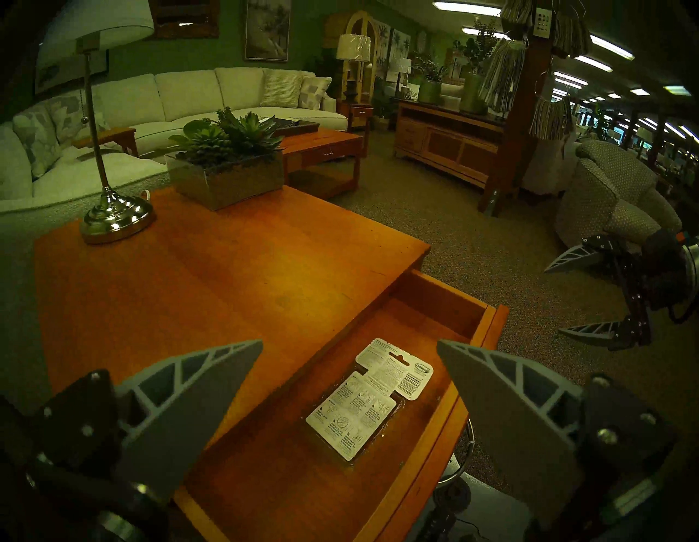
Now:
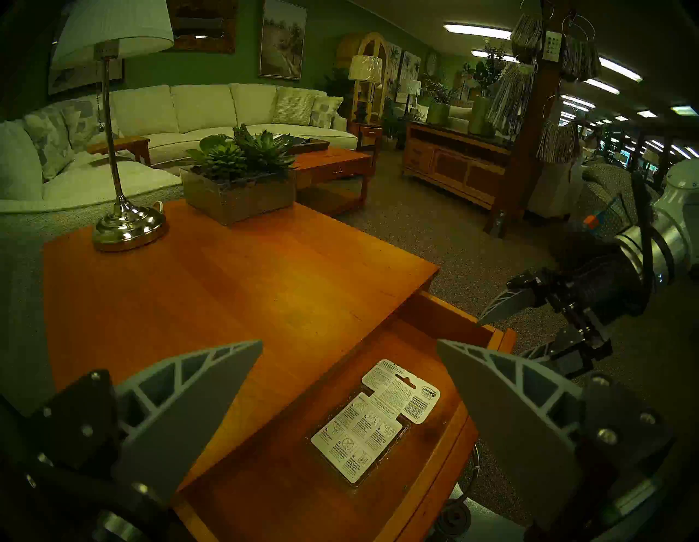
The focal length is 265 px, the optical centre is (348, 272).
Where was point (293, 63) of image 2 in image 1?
[279, 45]
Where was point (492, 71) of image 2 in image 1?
[483, 48]
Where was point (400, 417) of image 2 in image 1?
[394, 394]
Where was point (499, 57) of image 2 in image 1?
[490, 34]
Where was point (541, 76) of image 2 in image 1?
[532, 52]
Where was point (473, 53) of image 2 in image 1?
[463, 30]
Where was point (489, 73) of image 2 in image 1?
[480, 50]
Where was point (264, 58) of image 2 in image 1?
[250, 41]
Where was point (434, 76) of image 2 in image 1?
[424, 53]
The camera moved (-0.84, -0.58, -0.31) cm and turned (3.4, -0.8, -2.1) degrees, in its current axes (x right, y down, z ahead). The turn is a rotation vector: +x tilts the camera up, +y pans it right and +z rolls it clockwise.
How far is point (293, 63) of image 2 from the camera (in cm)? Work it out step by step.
Same point in image 1: (279, 45)
Lens distortion: too large to triangulate
Depth by eye ≈ 314.2 cm
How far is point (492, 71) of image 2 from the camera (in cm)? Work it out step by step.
Same point in image 1: (483, 48)
Lens distortion: too large to triangulate
Depth by eye ≈ 229.0 cm
